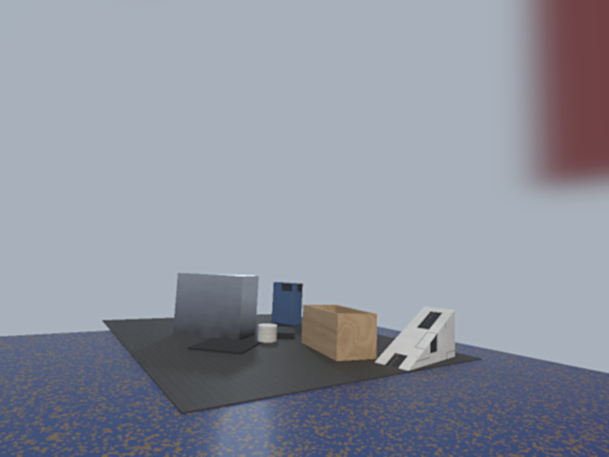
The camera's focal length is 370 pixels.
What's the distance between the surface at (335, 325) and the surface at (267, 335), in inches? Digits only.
5.7
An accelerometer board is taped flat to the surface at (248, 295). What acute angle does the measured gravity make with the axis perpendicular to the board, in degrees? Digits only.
90
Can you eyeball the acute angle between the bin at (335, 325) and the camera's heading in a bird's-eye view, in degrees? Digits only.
22
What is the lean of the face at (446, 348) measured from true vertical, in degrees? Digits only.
0
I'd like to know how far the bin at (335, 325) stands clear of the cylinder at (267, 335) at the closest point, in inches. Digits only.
1.7
